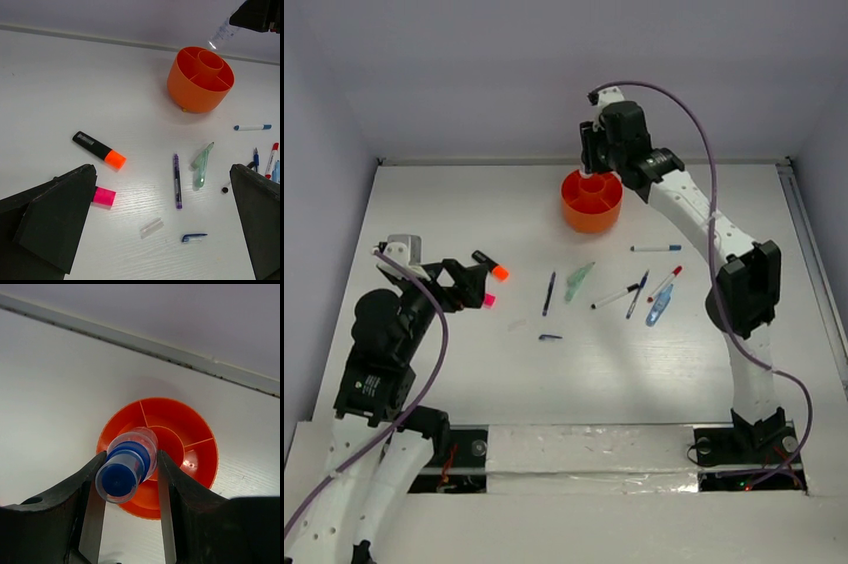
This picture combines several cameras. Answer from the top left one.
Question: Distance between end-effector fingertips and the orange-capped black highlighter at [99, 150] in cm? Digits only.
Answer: 29

